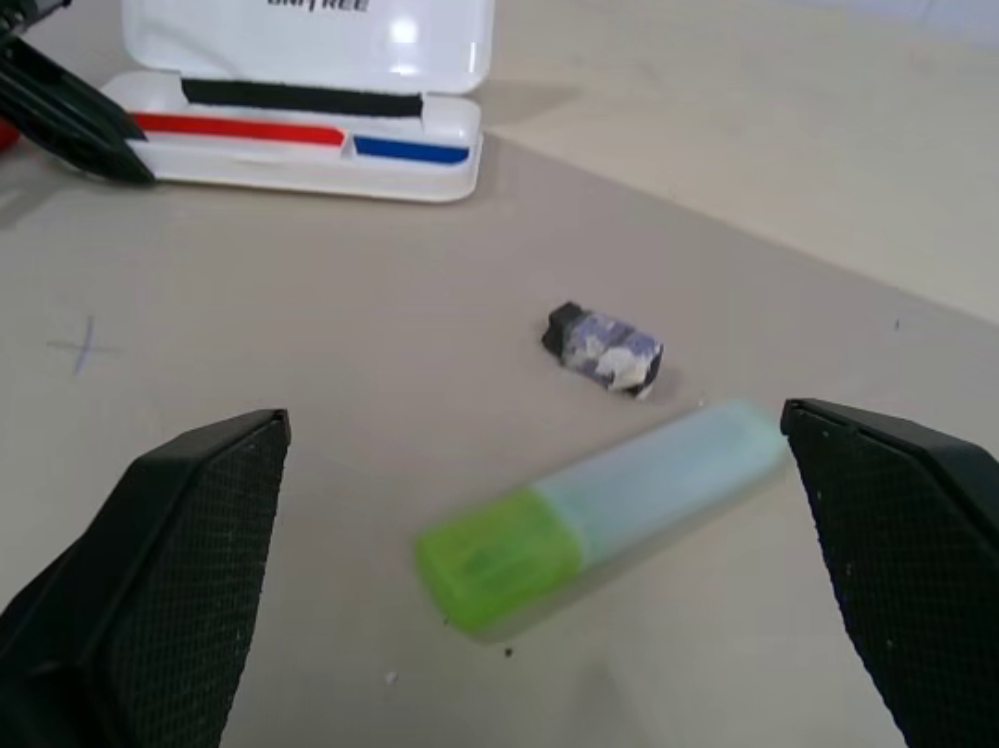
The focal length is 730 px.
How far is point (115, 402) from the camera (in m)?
0.226
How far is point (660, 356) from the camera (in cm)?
23.5
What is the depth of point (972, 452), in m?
0.074
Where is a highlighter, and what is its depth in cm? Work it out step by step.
Position in the image: (601, 508)
Endpoints: (579, 461), (624, 552)
Apparent span = √((624 − 579)² + (552 − 461)²) = 102 px
Physical span ≈ 2.8 cm
Depth = focal length × physical span ÷ apparent span = 730 × 2.8 ÷ 102 = 20.0 cm
